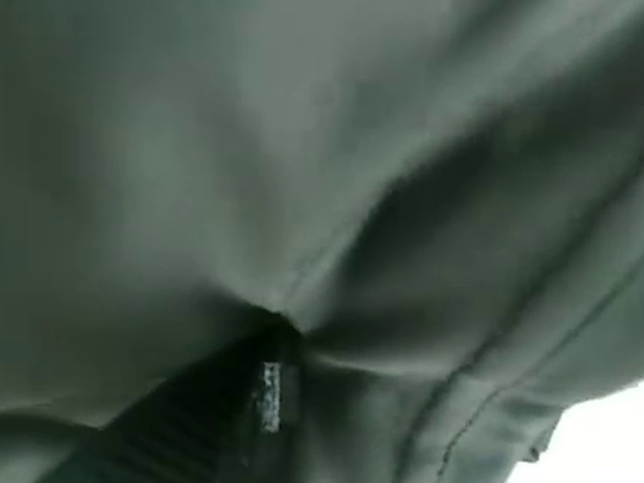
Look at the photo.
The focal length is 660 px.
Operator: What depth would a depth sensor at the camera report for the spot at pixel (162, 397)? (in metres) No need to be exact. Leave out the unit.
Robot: 0.10
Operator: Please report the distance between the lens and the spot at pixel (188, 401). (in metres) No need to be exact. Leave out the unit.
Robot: 0.10
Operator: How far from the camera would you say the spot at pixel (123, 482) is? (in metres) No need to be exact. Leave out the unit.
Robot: 0.09
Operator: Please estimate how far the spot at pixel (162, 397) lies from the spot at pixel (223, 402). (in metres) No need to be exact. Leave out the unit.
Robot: 0.01
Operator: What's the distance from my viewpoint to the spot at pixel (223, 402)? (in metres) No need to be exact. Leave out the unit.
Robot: 0.11
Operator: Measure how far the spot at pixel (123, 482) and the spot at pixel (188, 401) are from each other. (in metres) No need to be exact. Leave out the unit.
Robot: 0.02
